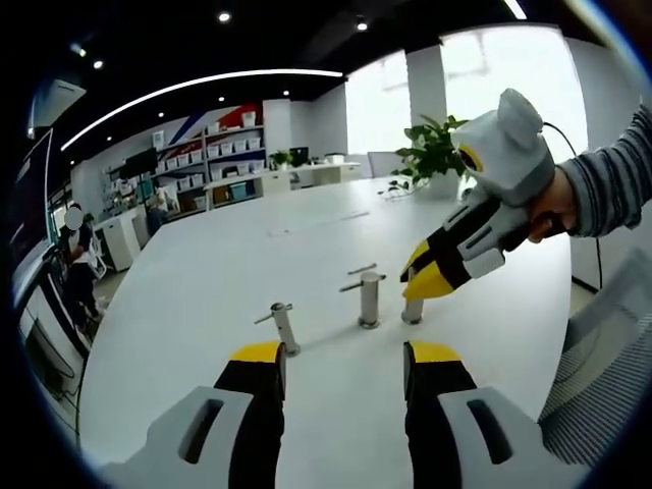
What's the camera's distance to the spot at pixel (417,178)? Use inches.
30.3 inches
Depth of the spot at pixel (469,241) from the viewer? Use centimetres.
15.2 centimetres
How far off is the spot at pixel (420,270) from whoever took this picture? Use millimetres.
205 millimetres
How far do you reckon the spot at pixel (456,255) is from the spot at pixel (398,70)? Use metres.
3.908 metres
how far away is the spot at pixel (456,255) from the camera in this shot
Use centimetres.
15.9 centimetres
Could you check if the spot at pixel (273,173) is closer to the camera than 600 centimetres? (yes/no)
Yes
